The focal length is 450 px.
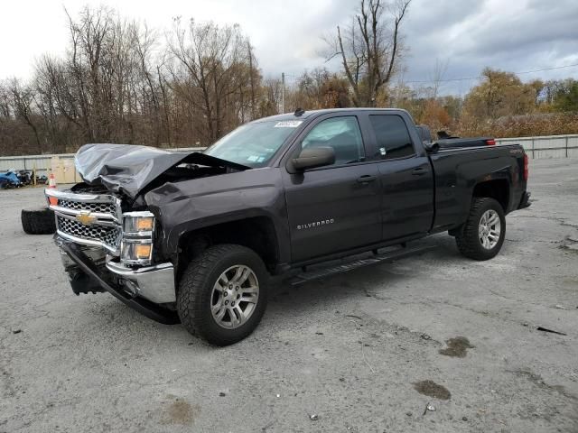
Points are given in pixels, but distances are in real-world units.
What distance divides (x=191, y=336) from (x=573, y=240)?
5.74 metres

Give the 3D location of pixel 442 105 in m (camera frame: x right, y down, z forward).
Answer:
(20.78, -15.02, 61.00)

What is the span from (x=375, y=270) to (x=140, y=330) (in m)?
2.92

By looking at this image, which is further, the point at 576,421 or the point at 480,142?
the point at 480,142

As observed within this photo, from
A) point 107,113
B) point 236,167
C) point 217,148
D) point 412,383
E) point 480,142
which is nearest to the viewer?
point 412,383

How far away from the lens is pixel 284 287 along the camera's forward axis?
5070mm

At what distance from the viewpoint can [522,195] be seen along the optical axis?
6258mm

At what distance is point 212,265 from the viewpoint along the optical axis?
134 inches

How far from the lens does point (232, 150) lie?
15.3ft

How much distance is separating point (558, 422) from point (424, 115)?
52873mm

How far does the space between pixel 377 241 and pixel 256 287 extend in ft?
4.92

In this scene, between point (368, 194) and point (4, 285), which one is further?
point (4, 285)

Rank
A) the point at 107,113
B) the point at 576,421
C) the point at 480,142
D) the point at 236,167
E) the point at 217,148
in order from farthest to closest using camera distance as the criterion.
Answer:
the point at 107,113 → the point at 480,142 → the point at 217,148 → the point at 236,167 → the point at 576,421

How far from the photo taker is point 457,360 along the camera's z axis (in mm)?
3266

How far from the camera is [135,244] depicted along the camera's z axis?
3.27 meters

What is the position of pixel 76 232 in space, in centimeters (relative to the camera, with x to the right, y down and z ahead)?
(-188, 14, 398)

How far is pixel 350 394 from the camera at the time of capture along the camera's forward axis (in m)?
2.89

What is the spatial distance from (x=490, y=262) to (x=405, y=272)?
1.22 metres

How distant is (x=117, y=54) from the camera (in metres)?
28.4

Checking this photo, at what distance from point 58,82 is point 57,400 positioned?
35.9 m

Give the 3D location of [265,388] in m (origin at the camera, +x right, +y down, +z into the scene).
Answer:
(-0.16, 1.15, 3.01)

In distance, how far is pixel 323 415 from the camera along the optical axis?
269 cm
